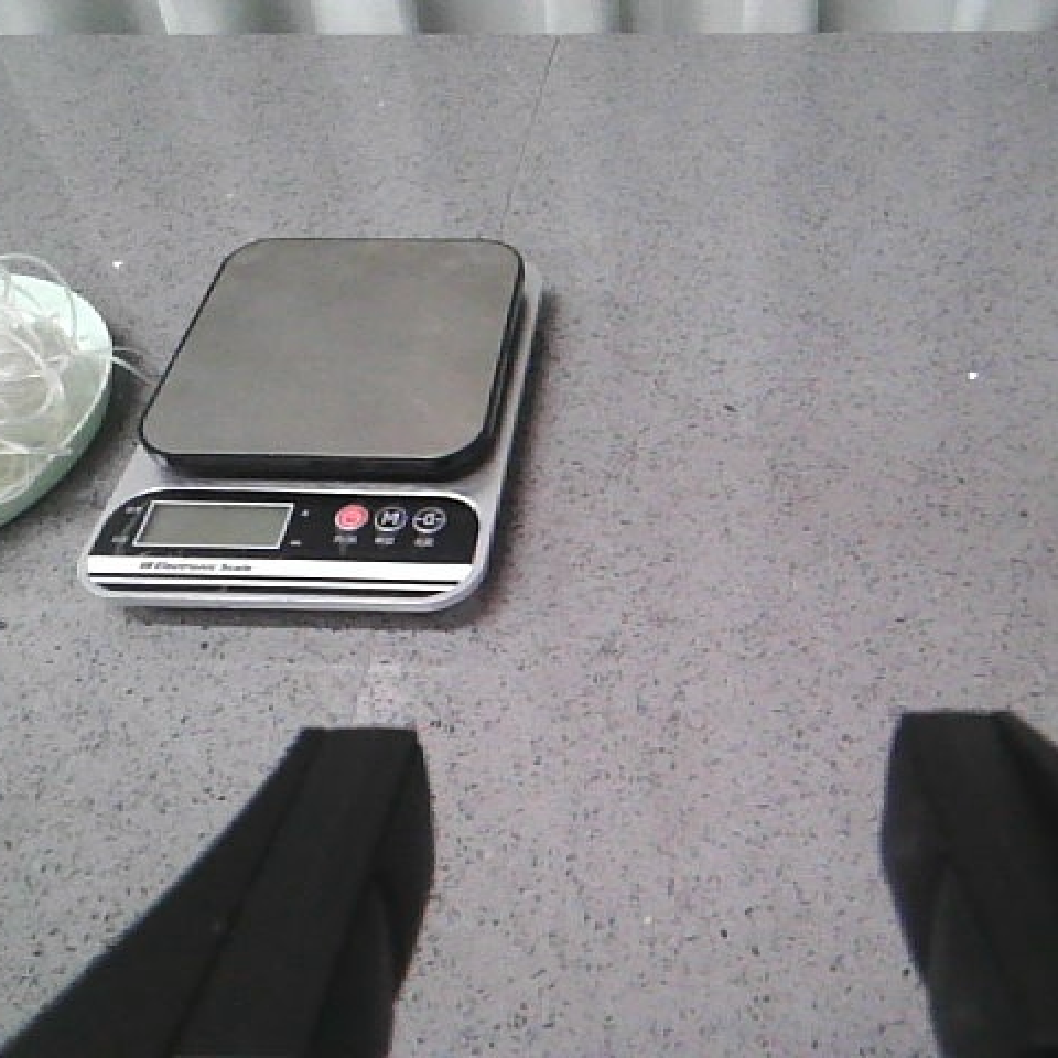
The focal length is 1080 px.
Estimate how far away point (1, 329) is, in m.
0.431
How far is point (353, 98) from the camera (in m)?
0.673
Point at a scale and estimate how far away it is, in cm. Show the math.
Location: (318, 468)
Opposite edges: (143, 419), (515, 427)
Size in the image = sqrt((515 - 143)^2 + (427 - 419)^2) = 372 px
Actual size: about 14.3 cm
Depth = focal length * actual size / size in the image = 1080 * 14.3 / 372 = 41.5 cm
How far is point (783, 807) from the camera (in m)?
0.342
